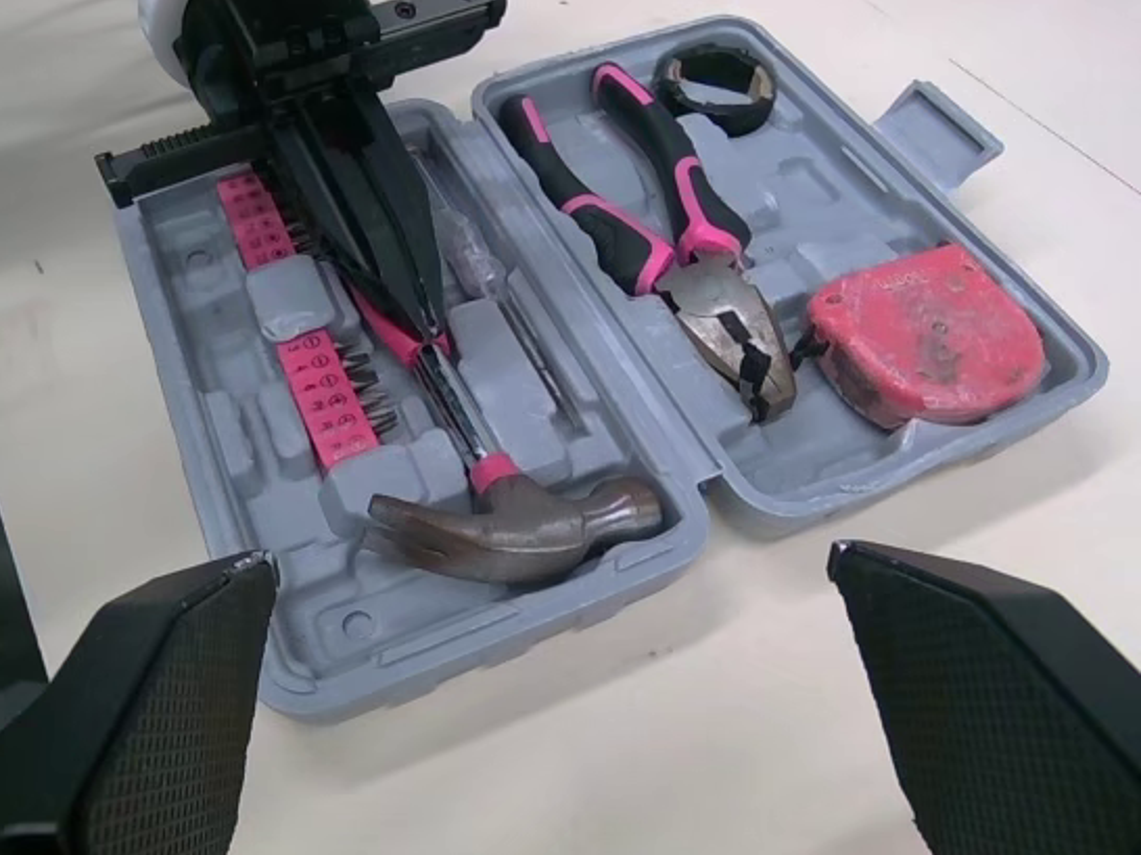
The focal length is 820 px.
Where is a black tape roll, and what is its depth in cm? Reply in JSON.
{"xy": [719, 78], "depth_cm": 31.0}
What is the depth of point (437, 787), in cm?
18.9
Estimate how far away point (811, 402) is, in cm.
23.4
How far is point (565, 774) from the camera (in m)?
0.190
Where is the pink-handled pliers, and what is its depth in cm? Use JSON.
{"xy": [686, 185], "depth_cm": 26.1}
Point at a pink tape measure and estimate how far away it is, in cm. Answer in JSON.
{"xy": [922, 337], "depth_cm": 22.6}
